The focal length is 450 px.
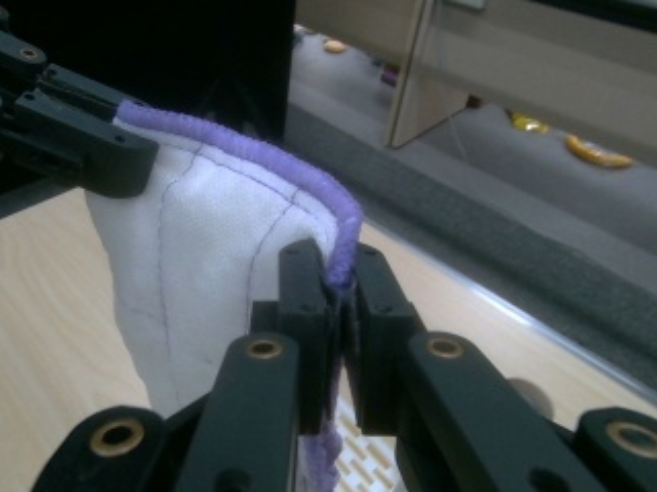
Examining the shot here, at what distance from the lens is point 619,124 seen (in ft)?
4.483

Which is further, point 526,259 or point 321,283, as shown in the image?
point 526,259

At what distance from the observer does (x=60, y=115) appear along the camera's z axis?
121 mm

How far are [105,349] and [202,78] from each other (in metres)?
1.283

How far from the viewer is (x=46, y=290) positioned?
1.426ft

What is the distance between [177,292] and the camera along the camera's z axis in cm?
13.0

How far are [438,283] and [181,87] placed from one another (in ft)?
4.063

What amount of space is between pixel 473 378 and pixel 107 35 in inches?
54.68

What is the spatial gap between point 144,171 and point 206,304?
0.144 ft

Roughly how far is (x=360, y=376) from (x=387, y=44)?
177.8 cm

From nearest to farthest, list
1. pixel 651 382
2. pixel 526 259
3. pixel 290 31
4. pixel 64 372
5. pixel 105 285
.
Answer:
pixel 64 372
pixel 105 285
pixel 651 382
pixel 290 31
pixel 526 259

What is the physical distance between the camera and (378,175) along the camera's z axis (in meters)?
1.725

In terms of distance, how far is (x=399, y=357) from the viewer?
0.241 feet

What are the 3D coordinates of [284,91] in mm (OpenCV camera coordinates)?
(-151, -521, 1491)

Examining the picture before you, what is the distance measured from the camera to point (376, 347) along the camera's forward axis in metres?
0.075

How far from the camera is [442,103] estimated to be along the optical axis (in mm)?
1943

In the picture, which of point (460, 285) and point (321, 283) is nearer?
point (321, 283)

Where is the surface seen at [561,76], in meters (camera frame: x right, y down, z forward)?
(0.686, -0.503, 1.390)

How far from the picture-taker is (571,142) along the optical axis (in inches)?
79.59

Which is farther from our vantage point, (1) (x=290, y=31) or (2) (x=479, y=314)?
(1) (x=290, y=31)

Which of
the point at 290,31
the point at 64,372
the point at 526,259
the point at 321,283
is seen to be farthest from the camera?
the point at 526,259

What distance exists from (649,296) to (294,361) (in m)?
1.676

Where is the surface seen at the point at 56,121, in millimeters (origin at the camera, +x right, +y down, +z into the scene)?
(-78, -36, 120)
